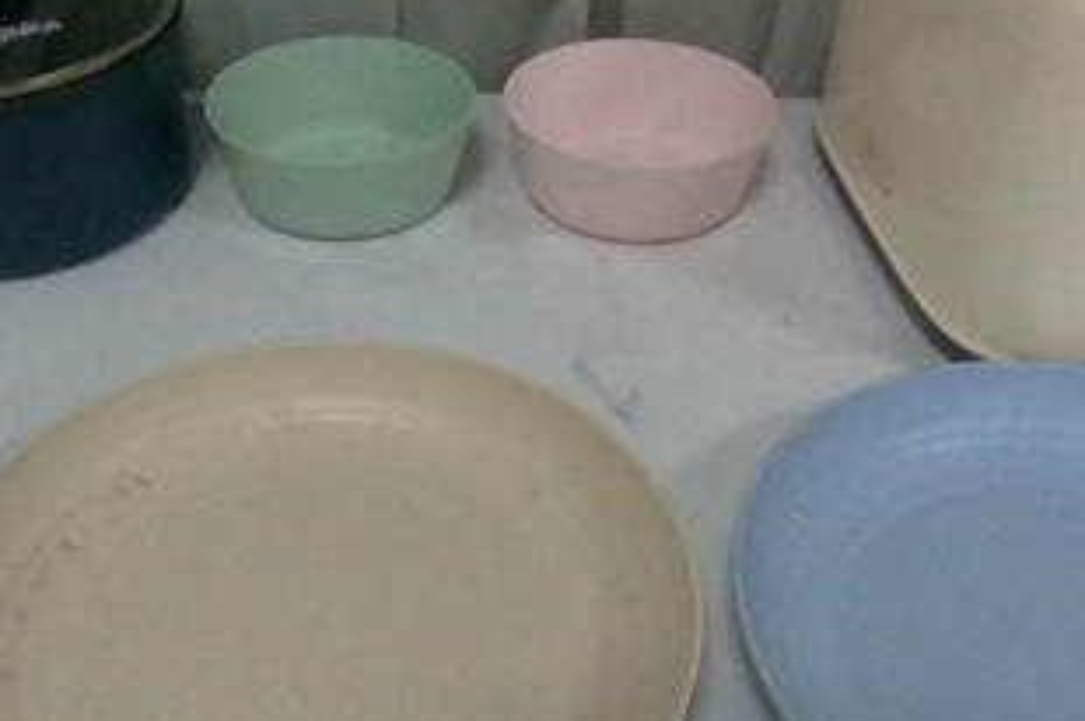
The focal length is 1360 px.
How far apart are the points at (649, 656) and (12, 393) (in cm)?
26.0
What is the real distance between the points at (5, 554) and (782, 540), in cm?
24.2
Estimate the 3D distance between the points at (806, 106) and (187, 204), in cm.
29.3
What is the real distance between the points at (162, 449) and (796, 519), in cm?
21.2
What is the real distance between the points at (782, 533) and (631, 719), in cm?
8.8
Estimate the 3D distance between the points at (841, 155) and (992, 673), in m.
0.26
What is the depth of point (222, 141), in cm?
59.7
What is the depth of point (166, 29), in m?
0.57
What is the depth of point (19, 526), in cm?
43.0
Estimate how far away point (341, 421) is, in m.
0.50
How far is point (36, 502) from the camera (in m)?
0.44
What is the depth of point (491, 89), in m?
0.62
